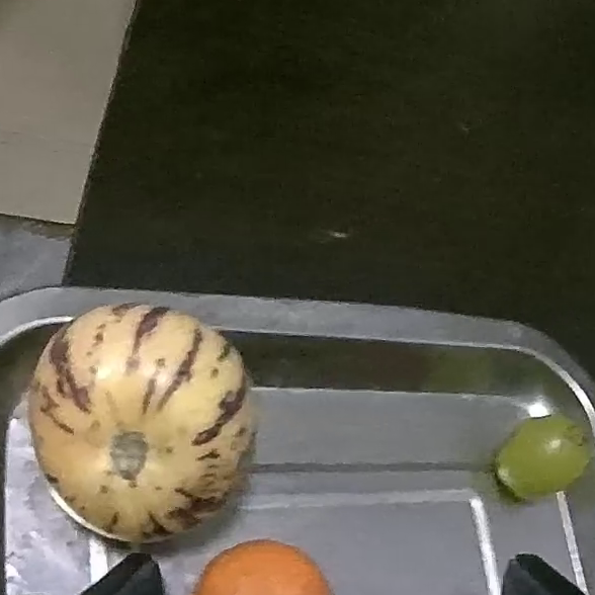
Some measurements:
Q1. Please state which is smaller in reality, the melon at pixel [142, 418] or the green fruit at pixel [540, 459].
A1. The green fruit.

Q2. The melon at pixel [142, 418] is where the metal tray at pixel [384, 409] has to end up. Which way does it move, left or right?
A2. Left.

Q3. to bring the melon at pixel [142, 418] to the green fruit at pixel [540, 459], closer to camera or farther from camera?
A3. Farther.

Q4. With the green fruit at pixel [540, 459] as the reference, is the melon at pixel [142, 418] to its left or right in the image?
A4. Left.

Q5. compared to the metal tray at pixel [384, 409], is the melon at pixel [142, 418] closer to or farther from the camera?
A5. Closer.

